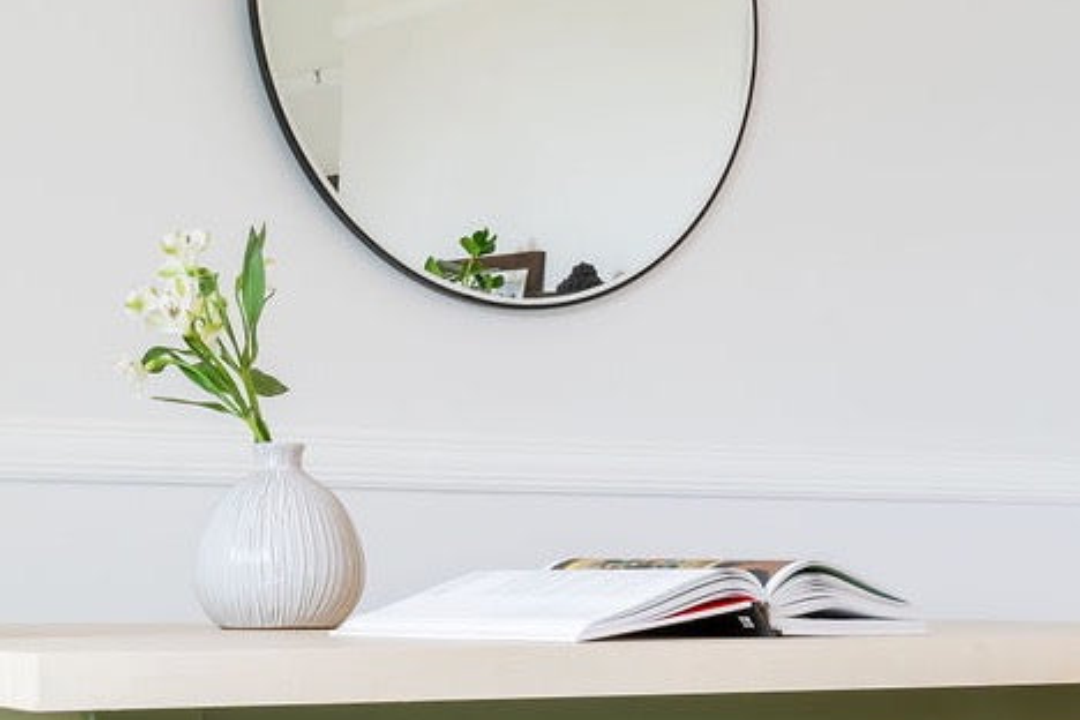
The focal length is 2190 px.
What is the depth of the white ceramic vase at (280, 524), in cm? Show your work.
Endpoints: (280, 442), (280, 630)
Actual size: about 14.6 cm
Size in the image = 630 - 442 = 188 px
Depth = focal length * actual size / size in the image = 2190 * 14.6 / 188 = 170.1 cm
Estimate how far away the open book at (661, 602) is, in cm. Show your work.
Endpoints: (345, 620), (911, 620)
Actual size: about 36.0 cm
Size in the image = 911 - 345 = 566 px
Depth = focal length * actual size / size in the image = 2190 * 36.0 / 566 = 139.3 cm
